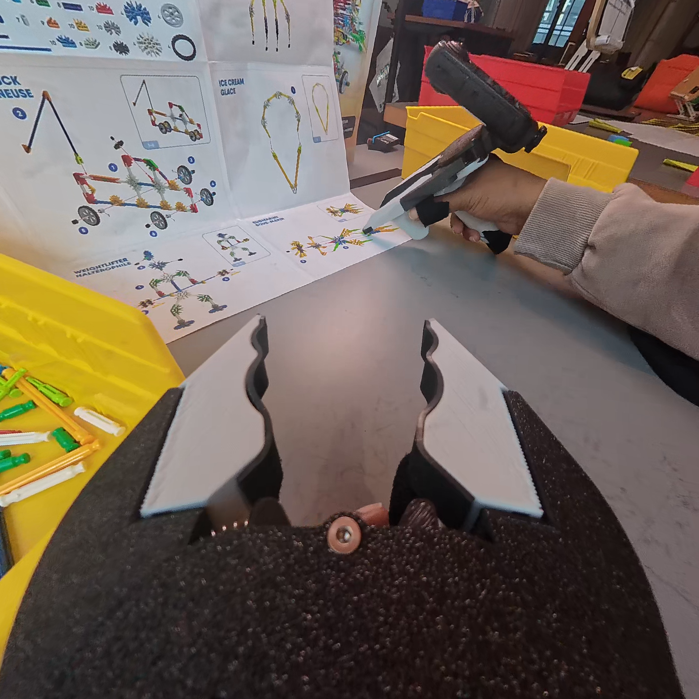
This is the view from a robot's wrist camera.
1. Tell me the distance from the viewpoint to pixel (453,218). Answer in centimeters.
It's roughly 37.4 cm from the lens.
2. Tell me the distance between the camera and pixel (245,336). Answer in centimeters.
11.6 cm or so.
3. Estimate the real-world distance between pixel (527,410) and pixel (28,19). Answer in centimeters.
~37.2 cm
4. In this picture, how far from the camera is pixel (183,356)? Answer in centimeters.
Depth: 22.4 cm.
5. Camera-wise, pixel (23,275) or pixel (120,87), which is closer?
Pixel (23,275) is closer.
6. Pixel (28,19) is how far from the camera? Answer in centimeters.
Pixel (28,19) sits about 19.5 cm away.
